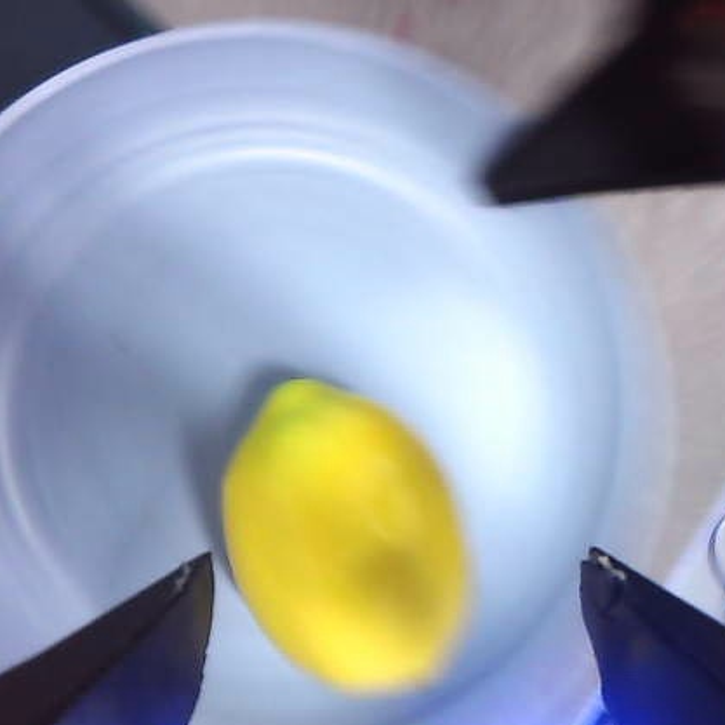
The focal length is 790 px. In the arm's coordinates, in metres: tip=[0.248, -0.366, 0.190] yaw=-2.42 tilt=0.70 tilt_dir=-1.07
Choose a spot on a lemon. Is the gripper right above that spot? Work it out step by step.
Lemon: at (343, 531)
Where the gripper would land: (348, 613)
Gap right in the picture ≈ -0.003 m
Gap up in the picture ≈ 0.021 m
Picture right, in the arm's axes = (cos(yaw), sin(yaw)) = (cos(-2.42), sin(-2.42)) = (-0.751, -0.661)
Picture up, in the arm's axes = (-sin(yaw), cos(yaw)) = (0.661, -0.751)
Move = gap right × picture right + gap up × picture up = -0.003 × (-0.751, -0.661) + 0.021 × (0.661, -0.751) = (0.016, -0.014) m
Goal = tip + move = (0.248, -0.366) + (0.016, -0.014) = (0.264, -0.380) m
Distance to move = √(0.016² + (-0.014)²) = 0.021 m
Lined up (within 0.02 m)? 0.021 ≥ 0.02, so no
